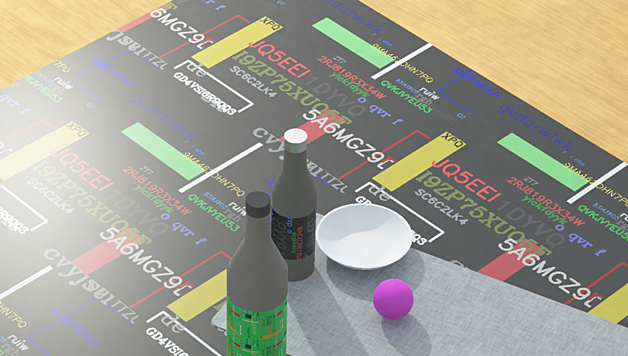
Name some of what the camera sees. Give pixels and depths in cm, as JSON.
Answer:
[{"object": "ball", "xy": [393, 299], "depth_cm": 272.6}]

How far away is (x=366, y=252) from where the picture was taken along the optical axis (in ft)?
9.371

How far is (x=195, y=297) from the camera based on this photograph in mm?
2788

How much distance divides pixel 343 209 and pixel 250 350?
1.186 feet

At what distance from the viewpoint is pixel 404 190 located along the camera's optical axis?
2968 mm

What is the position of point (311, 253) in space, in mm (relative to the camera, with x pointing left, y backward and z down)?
(4, -2798, 102)

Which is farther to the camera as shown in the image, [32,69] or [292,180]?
[32,69]

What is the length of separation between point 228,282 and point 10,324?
355 millimetres

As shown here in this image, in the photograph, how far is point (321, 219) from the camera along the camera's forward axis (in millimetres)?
2870

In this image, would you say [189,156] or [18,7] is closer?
[189,156]

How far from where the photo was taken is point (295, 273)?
2.804 meters

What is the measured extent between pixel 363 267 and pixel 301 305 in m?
0.100

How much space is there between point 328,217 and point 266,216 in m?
0.395

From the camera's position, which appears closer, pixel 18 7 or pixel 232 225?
pixel 232 225

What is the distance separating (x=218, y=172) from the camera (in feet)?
9.802

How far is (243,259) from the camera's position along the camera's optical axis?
2.525 metres

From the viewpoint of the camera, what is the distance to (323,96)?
123.22 inches

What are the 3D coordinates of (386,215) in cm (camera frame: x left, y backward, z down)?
(-10.2, -289.1, 5.2)
